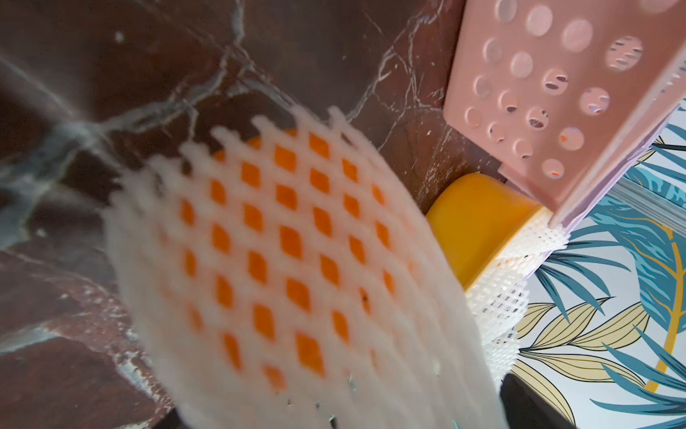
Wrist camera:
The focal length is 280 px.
Q: Need depth of the surface at column 668, row 186 from the camera.
A: around 0.581 metres
Q: Which is further off, the surface at column 557, row 177 or the surface at column 73, row 30?
A: the surface at column 557, row 177
Q: Which is closer to the camera if you compare the surface at column 76, row 185 and the surface at column 453, row 35?
A: the surface at column 76, row 185
Q: Out of the surface at column 421, row 68 and the surface at column 330, row 69, which one is the farther away?
A: the surface at column 421, row 68
Q: How much distance lies between the surface at column 557, row 177 and the surface at column 330, row 69, point to point?
A: around 0.102 metres
Q: The surface at column 76, row 185 to the surface at column 421, row 68, how far?
A: around 0.136 metres
Q: Taking depth into account, what's the distance between the surface at column 73, row 30 and the surface at column 453, row 35?
A: around 0.139 metres
